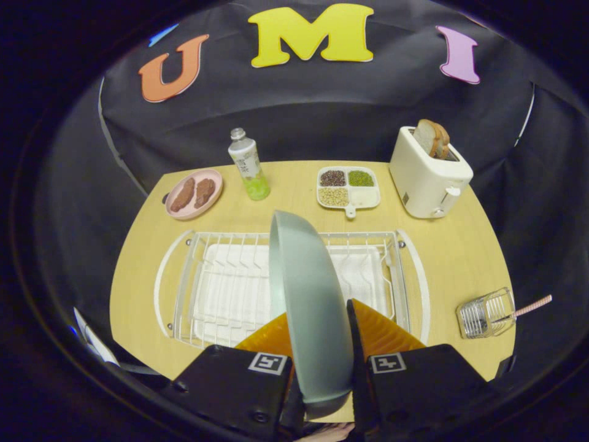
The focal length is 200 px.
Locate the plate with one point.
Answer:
(308,295)

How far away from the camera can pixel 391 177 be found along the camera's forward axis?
1.809 ft

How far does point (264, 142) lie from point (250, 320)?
60.8 cm

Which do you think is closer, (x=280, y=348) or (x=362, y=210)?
(x=280, y=348)

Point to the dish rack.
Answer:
(407,276)

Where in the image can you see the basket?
(486, 314)

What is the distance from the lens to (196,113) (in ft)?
1.701

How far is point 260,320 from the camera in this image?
0.320m

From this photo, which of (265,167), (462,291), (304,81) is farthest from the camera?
(265,167)

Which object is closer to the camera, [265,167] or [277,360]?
[277,360]

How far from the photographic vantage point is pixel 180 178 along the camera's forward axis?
0.707 m

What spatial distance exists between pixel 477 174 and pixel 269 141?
90.4 cm

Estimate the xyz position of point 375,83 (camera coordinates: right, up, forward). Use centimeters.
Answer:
(20.5, 46.6, 40.1)

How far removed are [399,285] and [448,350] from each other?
0.275 m

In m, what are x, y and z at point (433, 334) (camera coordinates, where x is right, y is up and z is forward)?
(0.244, -0.246, 0.238)

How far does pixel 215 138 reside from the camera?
24.30 inches

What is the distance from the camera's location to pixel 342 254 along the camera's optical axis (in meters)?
0.393

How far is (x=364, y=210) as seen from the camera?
0.475 meters

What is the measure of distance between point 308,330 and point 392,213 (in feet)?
1.514

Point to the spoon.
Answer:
[532,306]

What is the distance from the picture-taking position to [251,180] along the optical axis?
0.476m
